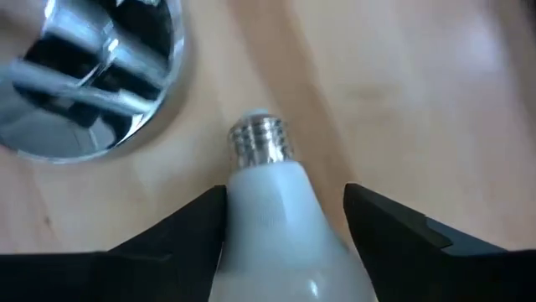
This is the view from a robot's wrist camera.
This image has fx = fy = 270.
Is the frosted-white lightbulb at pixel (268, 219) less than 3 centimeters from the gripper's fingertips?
Yes.
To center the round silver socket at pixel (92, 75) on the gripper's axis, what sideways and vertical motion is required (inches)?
left: 3.3; up: 1.8
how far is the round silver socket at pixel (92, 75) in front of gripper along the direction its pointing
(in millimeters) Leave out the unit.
21
